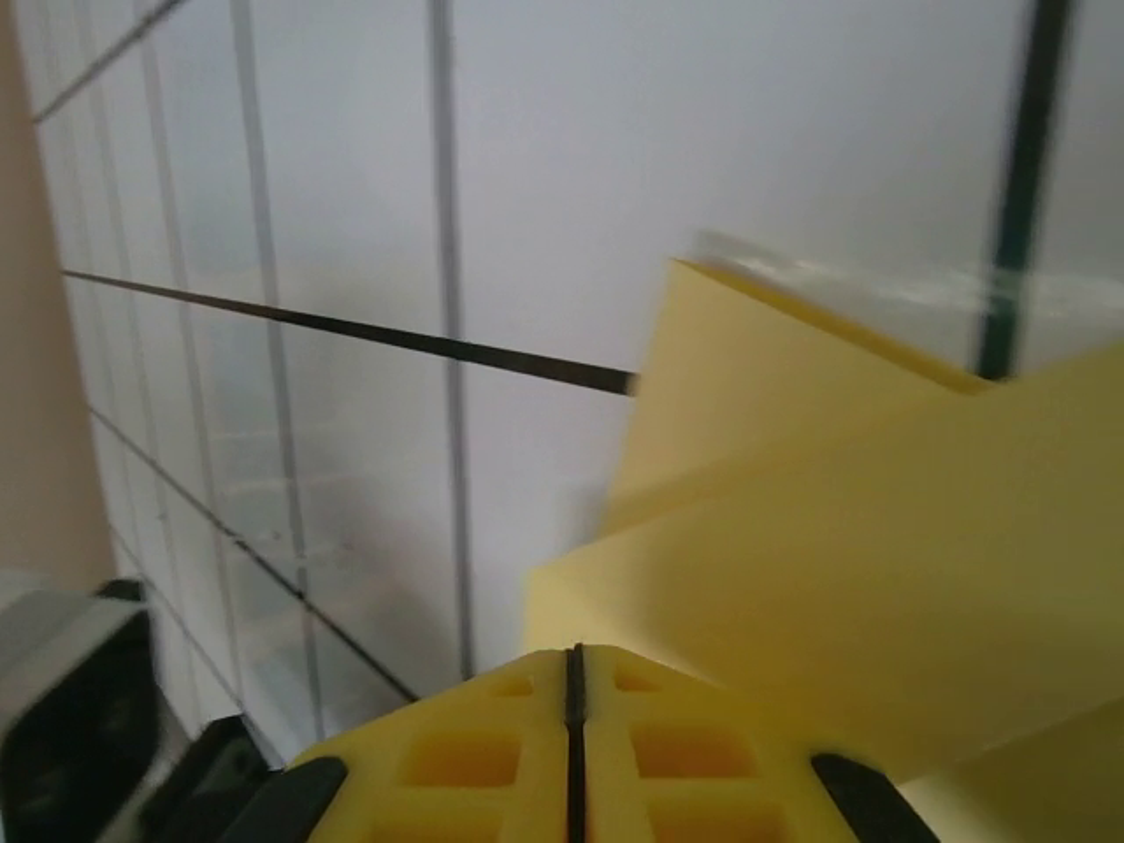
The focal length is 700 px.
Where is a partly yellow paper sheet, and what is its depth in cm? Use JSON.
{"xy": [910, 587], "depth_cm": 7.4}
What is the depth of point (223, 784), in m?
0.19
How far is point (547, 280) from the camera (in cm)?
12.0
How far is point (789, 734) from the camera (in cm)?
6.6
